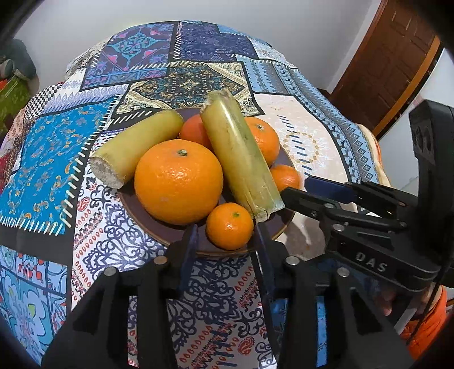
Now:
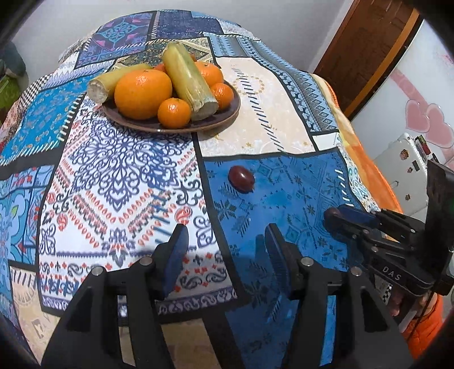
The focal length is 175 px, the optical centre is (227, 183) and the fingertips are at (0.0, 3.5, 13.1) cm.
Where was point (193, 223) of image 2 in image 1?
[255, 350]
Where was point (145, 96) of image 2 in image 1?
[186, 200]
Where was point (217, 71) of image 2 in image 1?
[275, 139]
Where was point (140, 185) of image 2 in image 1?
[196, 324]
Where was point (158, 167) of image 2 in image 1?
[213, 298]
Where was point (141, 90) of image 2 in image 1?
[181, 193]
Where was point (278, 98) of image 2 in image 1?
[333, 168]
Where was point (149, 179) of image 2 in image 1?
[206, 315]
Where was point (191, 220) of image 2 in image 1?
[253, 348]
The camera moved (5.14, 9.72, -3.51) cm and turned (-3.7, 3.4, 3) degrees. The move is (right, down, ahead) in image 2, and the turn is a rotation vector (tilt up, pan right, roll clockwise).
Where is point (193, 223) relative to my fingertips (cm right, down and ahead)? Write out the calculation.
In image 1: (255, 350)
Lens distortion: too large to triangulate
Estimated depth ≈ 13.6 cm
Right of the camera ≈ -2.8 cm
Down from the camera ≈ 3.3 cm
Offset = (right, down, depth) - fingertips = (-2.8, 3.3, 13.6) - (0.0, 3.5, 13.1) = (-2.8, -0.2, 0.5) cm
Between the fingers? maybe
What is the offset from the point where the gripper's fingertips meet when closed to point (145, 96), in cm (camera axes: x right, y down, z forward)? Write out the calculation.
In image 1: (186, 200)
Lens distortion: too large to triangulate
Estimated depth ≈ 14.7 cm
Right of the camera ≈ -8.4 cm
Down from the camera ≈ -8.8 cm
Offset = (right, down, depth) - fingertips = (-8.4, -8.8, 14.7) - (0.0, 3.5, 13.1) = (-8.4, -12.3, 1.6) cm
Between the fingers? no
